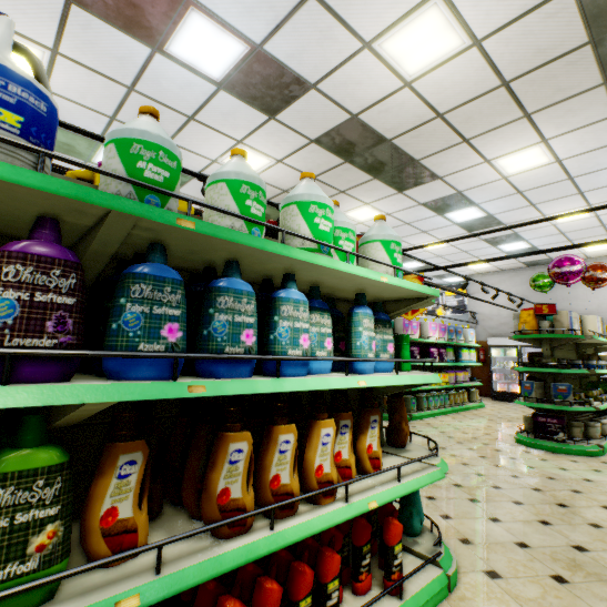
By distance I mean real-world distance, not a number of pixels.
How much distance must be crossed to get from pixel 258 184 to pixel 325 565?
72.9 inches

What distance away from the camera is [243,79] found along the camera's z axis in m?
4.58

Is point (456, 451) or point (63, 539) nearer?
point (63, 539)

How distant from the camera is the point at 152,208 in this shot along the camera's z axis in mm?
1175

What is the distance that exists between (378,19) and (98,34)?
10.4 feet

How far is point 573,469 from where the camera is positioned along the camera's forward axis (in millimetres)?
5058

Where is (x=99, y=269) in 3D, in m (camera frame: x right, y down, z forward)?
(-0.83, -0.14, 1.41)

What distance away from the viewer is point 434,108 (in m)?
5.08

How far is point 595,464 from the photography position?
5.38 m

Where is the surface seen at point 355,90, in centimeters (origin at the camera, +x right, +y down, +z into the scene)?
(70, -290, 475)

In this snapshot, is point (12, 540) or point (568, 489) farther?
point (568, 489)

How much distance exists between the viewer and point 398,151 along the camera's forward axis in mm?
6184

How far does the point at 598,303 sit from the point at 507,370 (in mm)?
3655

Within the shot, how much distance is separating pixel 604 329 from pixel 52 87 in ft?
34.9

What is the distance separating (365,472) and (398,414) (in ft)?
2.71

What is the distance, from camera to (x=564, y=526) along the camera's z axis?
10.9ft

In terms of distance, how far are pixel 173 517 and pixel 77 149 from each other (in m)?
7.02

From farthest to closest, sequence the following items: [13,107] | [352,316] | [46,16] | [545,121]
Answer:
[545,121], [46,16], [352,316], [13,107]

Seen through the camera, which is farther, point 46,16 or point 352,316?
point 46,16

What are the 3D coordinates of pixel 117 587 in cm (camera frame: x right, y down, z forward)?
(-56, 85, 108)

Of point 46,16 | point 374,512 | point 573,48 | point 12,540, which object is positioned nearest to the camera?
point 12,540

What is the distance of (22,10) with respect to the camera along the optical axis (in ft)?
12.0

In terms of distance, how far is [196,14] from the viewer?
3.69m
